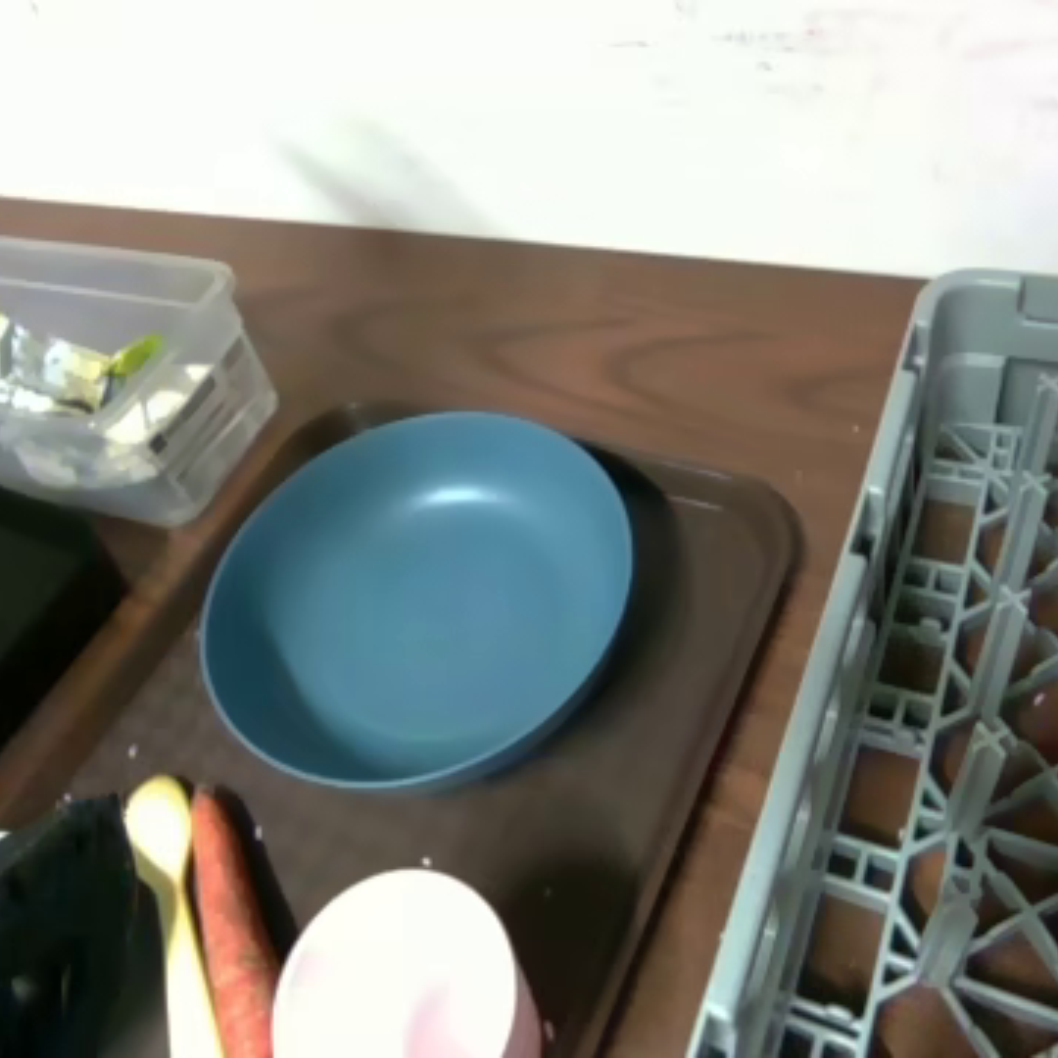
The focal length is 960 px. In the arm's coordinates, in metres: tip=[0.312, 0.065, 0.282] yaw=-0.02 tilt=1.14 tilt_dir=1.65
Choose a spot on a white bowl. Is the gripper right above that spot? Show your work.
White bowl: pixel (404, 983)
Spot straight below the gripper: below the picture
Offset right in the picture ≈ -0.097 m
Offset up in the picture ≈ 0.044 m
Picture right, in the arm's axes = (cos(yaw), sin(yaw)) = (cos(-0.02), sin(-0.02)) = (1.000, -0.020)
Picture up, in the arm's axes = (-sin(yaw), cos(yaw)) = (0.020, 1.000)
Move = offset right × picture right + offset up × picture up = -0.097 × (1.000, -0.020) + 0.044 × (0.020, 1.000) = (-0.096, 0.046) m
Target = tip + move = (0.312, 0.065) + (-0.096, 0.046) = (0.216, 0.111) m
Length of the move = √((-0.096)² + 0.046²) = 0.106 m
Lined up (within 0.02 m)? 0.106 ≥ 0.02, so no
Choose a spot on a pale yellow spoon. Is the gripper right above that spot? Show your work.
Pale yellow spoon: pixel (157, 806)
Spot straight below the gripper: below the picture
Offset right in the picture ≈ -0.252 m
Offset up in the picture ≈ 0.143 m
Picture right, in the arm's axes = (cos(yaw), sin(yaw)) = (cos(-0.02), sin(-0.02)) = (1.000, -0.020)
Picture up, in the arm's axes = (-sin(yaw), cos(yaw)) = (0.020, 1.000)
Move = offset right × picture right + offset up × picture up = -0.252 × (1.000, -0.020) + 0.143 × (0.020, 1.000) = (-0.249, 0.148) m
Target = tip + move = (0.312, 0.065) + (-0.249, 0.148) = (0.063, 0.213) m
Length of the move = √((-0.249)² + 0.148²) = 0.290 m
Lined up (within 0.02 m)? 0.290 ≥ 0.02, so no
